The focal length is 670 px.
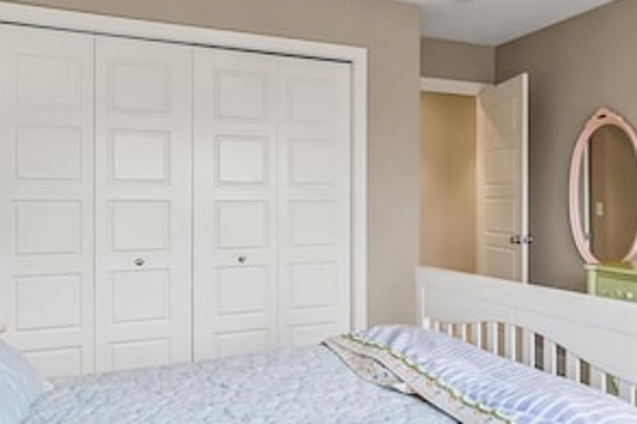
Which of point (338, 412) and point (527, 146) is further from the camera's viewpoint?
point (527, 146)

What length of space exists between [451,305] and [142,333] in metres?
1.84

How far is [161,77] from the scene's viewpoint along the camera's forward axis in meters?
3.70

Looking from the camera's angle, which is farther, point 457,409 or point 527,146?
point 527,146

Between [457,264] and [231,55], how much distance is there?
327 cm

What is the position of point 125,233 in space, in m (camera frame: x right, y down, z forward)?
(-0.91, 0.11, 3.63)

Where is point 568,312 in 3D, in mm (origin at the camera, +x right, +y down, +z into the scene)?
(691, 278, 1760)

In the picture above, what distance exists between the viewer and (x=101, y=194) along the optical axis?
11.8ft

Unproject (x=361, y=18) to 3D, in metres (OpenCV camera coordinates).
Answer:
(0.28, -1.12, 3.99)

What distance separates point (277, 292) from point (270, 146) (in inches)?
31.7

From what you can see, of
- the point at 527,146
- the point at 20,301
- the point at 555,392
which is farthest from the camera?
the point at 527,146

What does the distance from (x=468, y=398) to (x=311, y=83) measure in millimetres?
2689

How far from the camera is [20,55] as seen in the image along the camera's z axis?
11.5ft

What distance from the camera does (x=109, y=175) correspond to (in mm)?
3610

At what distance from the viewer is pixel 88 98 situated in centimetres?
359

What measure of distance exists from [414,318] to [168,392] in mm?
2336

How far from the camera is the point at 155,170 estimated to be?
3.68 metres

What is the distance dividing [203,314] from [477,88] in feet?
8.56

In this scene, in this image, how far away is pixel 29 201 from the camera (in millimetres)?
3501

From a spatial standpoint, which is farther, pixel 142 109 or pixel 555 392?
pixel 142 109

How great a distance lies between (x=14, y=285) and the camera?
11.4ft

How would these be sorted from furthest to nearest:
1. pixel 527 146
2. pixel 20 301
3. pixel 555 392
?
pixel 527 146
pixel 20 301
pixel 555 392

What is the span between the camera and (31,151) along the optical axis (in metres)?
3.51
